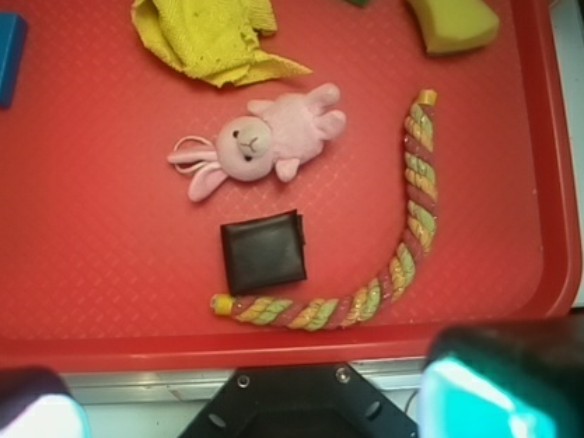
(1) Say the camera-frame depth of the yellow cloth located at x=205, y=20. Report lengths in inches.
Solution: 10.7 inches
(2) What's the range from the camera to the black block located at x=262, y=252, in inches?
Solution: 10.3 inches
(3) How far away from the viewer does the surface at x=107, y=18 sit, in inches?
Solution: 11.3 inches
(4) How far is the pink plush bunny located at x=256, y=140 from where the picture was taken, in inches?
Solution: 10.2 inches
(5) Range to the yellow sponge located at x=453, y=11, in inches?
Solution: 11.1 inches
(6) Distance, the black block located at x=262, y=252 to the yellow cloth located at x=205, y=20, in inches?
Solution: 5.6 inches
